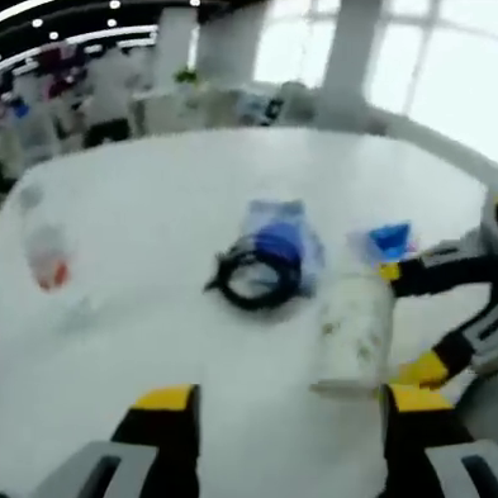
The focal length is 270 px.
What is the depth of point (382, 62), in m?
2.02
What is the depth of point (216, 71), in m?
4.00
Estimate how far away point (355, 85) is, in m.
2.34
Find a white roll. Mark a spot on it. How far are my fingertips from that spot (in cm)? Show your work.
Where the fingertips would meet: at (283, 379), depth ≈ 12.4 cm
White roll: at (357, 300), depth ≈ 18.4 cm
Forward = object depth - fingertip depth = 18.4 - 12.4 = 6.0 cm
Right of the fingertips ≈ 5.1 cm
Down from the fingertips ≈ -3.3 cm
Distance = sqrt(forward^2 + right^2 + down^2) = sqrt(6.0^2 + 5.1^2 + (-3.3)^2) = 8.5 cm
